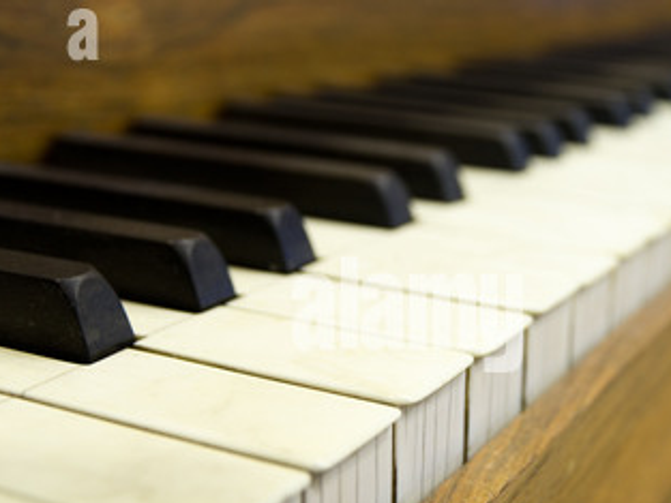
To grasp the black piano key near 245,176, the gripper must open about 1 centimeter.
